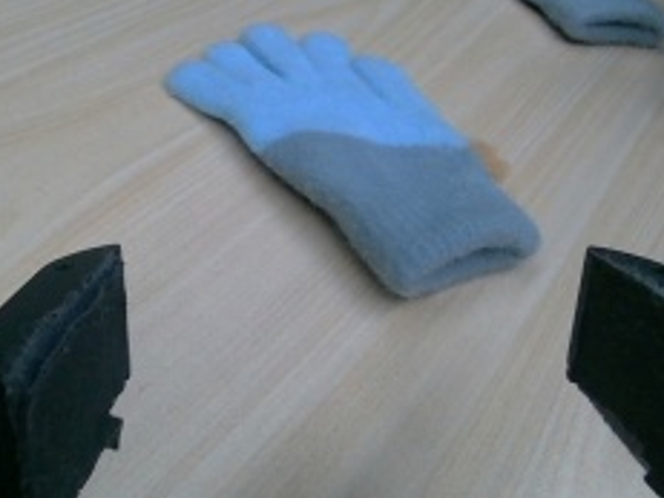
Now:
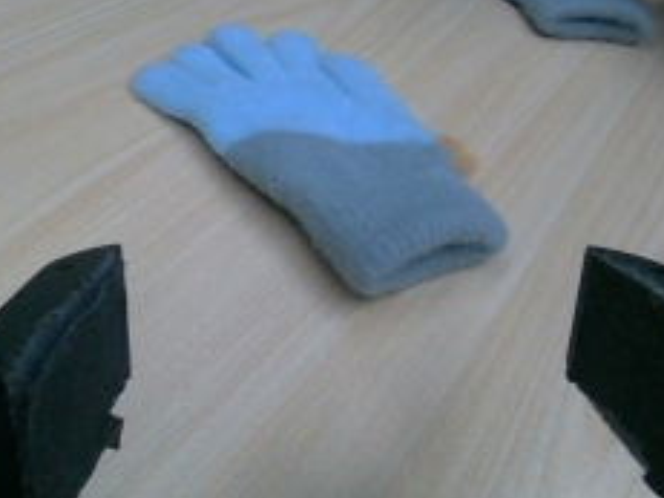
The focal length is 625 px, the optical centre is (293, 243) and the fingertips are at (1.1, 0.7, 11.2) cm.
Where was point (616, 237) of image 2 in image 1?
[643, 246]
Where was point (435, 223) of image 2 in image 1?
[471, 226]
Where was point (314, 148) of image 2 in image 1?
[350, 149]
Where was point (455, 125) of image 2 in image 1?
[486, 129]
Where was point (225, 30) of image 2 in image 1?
[258, 29]
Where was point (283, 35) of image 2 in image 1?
[314, 36]
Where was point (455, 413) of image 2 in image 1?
[489, 413]
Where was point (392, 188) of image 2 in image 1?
[427, 191]
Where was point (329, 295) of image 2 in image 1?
[365, 294]
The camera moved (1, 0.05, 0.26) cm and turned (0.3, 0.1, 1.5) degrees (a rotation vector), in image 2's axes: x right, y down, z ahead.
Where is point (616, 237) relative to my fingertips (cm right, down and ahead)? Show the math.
Same point in image 1: (643, 246)
Lens distortion: small
Corrected for the turn = (643, 246) rotated by (-0.3, -0.1, -1.5) degrees = (642, 240)
Parallax in x = 642 - 616 = 26 px
Pixels from centre = 642 - 293 = 349 px
Depth = (focal length * move right - pixels from centre * move ahead) / parallax = (625 * 1 - 349 * 0.26) / 26 = (625 - 90.74) / 26 = 534.26 / 26 = 20.5 cm
Right of the camera = (x - centre x) * depth / focal length = (616 - 293) * 20.5 / 625 = 10.6 cm
Down from the camera = (y - centre y) * depth / focal length = (237 - 243) * 20.5 / 625 = -0.2 cm
From the fingertips = (right, down, depth) - fingertips = (10.6, -0.2, 20.5) - (1.1, 0.7, 11.2) = (9.5, -0.9, 9.3) cm
If I closed now, would that point be between the fingertips? no
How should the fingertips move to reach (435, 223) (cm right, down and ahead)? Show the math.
Same point in image 1: (471, 226)
Lens distortion: small
Corrected for the turn = (471, 226) rotated by (-0.3, -0.1, -1.5) degrees = (469, 225)
Parallax in x = 469 - 435 = 34 px
Pixels from centre = 469 - 293 = 176 px
Depth = (focal length * move right - pixels from centre * move ahead) / parallax = (625 * 1 - 176 * 0.26) / 34 = (625 - 45.76) / 34 = 579.24 / 34 = 17.0 cm
Right of the camera = (x - centre x) * depth / focal length = (435 - 293) * 17.0 / 625 = 3.9 cm
Down from the camera = (y - centre y) * depth / focal length = (223 - 243) * 17.0 / 625 = -0.5 cm
From the fingertips = (right, down, depth) - fingertips = (3.9, -0.5, 17.0) - (1.1, 0.7, 11.2) = (2.8, -1.2, 5.8) cm
If I closed now, would that point be between the fingertips? no
